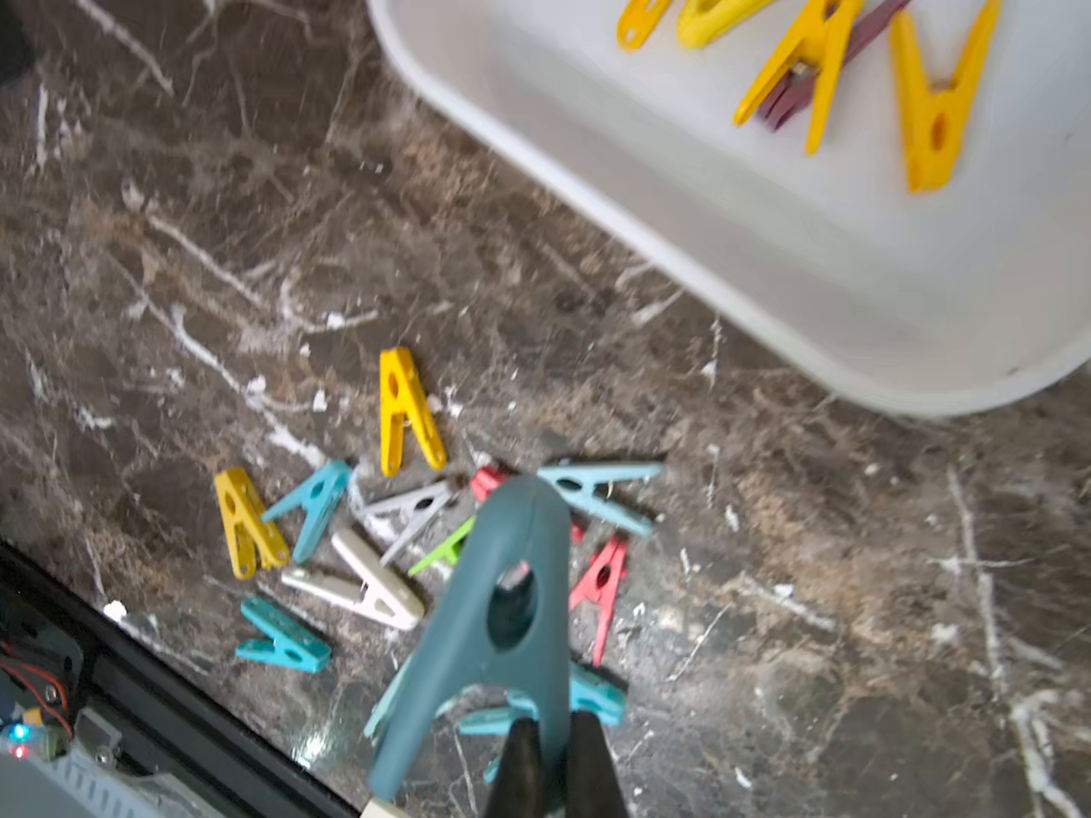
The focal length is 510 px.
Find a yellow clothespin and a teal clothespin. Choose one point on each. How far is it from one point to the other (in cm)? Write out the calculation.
Yellow clothespin: at (255, 537), depth ≈ 26.9 cm
Teal clothespin: at (315, 496), depth ≈ 26.1 cm
Difference in the image plane ≈ 4.2 cm
Depth difference = 26.9 - 26.1 = 0.8 cm
Distance = sqrt(difference in the image plane^2 + depth difference^2) = sqrt(4.2^2 + 0.8^2) = 4.3 cm
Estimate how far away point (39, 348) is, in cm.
30.6
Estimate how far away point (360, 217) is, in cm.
24.4
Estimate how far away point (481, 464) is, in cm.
24.6
